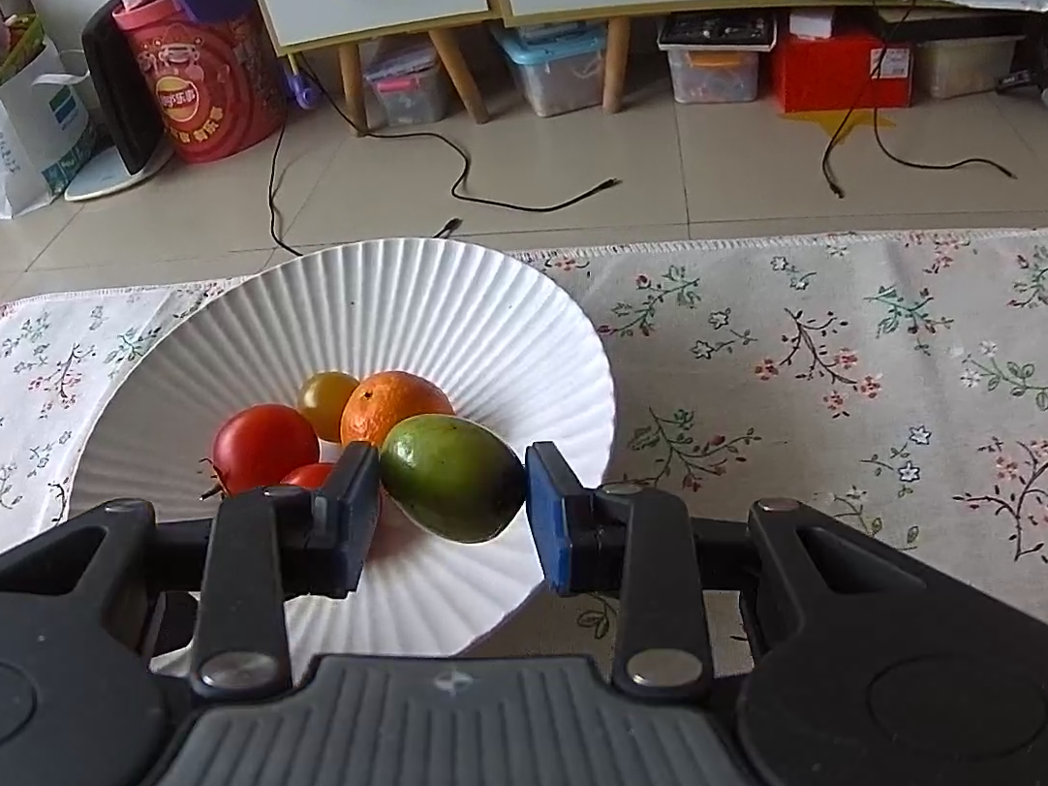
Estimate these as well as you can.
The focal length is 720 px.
Prompt: In screen terms, is the white ribbed plate at x=453, y=312 up or down from the green oval fruit at x=447, y=470?
Response: up

Prompt: With the floral cloth at x=1013, y=409 as the goal, is the required motion of the white ribbed plate at x=453, y=312 to the left or to the right in the image?
Response: right

Prompt: I need the green oval fruit at x=447, y=470 at the floral cloth at x=1013, y=409. Do I move it left or right in the picture?
Response: right

